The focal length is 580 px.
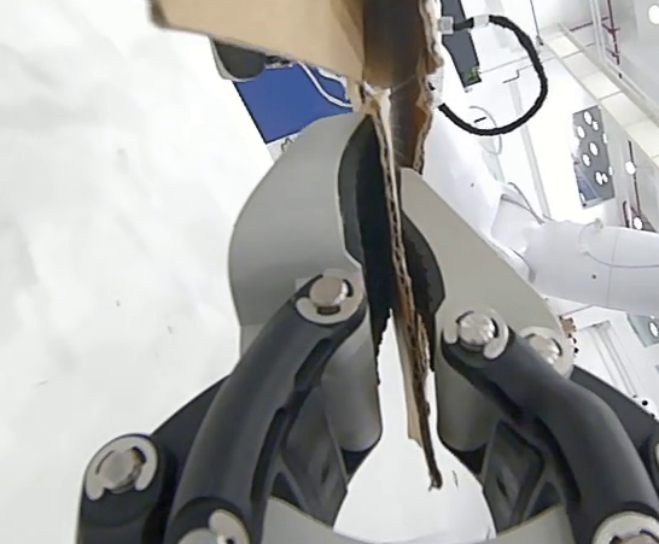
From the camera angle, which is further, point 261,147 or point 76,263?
point 261,147

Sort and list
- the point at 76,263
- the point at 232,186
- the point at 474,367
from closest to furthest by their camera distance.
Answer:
the point at 474,367, the point at 76,263, the point at 232,186

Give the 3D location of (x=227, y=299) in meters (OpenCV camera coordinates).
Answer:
(-0.088, 0.023, 0.537)

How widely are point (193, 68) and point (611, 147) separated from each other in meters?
6.758

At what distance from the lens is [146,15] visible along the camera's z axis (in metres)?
0.530

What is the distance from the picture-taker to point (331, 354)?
9.1cm

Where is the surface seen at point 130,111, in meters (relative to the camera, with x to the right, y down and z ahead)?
(-0.158, -0.127, 0.469)

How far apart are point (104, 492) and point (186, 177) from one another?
475 mm

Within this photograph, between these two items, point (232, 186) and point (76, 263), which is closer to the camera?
point (76, 263)

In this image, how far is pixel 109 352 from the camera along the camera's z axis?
0.375m

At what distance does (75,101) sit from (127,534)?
39.3cm

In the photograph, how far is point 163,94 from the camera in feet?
1.732

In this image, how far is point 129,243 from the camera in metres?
0.426

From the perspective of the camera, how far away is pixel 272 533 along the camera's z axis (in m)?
0.071

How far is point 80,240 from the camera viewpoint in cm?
37.8

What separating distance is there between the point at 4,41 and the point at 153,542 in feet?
1.209

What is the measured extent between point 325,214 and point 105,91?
393 millimetres

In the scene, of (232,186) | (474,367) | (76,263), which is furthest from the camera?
(232,186)

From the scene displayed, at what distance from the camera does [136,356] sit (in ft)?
1.309

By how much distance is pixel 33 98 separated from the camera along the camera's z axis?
36.7 centimetres

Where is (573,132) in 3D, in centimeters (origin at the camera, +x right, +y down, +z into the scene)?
(288.1, -162.3, 638.4)

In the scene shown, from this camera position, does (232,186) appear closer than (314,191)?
No
